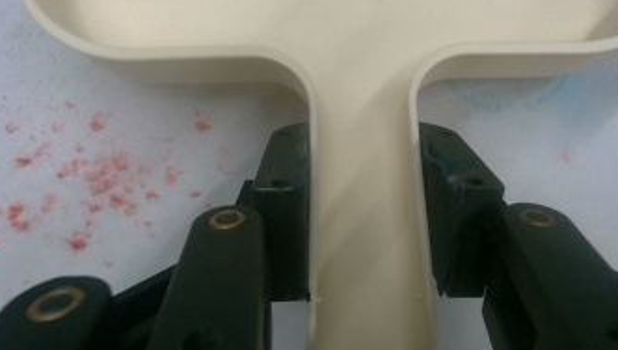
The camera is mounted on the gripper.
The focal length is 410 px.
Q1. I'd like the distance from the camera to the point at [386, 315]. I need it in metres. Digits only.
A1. 0.093

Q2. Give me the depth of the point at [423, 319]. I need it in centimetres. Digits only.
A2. 8.9

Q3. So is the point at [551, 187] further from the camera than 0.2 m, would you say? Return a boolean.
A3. False

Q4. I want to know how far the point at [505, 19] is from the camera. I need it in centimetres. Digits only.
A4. 10.8

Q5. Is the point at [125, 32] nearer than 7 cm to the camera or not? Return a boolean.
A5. False

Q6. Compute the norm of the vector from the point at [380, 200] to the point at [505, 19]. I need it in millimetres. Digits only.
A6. 62

